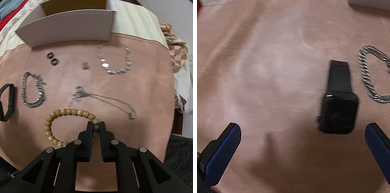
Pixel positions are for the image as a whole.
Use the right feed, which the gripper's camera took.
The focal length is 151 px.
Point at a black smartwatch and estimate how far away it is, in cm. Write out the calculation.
Position in the image: (338, 106)
Opposite edges: (323, 95), (358, 102)
Size in pixels = √((358 - 323)² + (102 - 95)²) = 36 px
True size ≈ 3.0 cm
Distance = focal length × true size / size in pixels = 151 × 3.0 / 36 = 12.6 cm
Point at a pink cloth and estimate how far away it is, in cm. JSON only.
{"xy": [264, 65], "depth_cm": 17.9}
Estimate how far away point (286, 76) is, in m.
0.176
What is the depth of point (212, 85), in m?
0.176
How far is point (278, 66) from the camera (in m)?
0.178
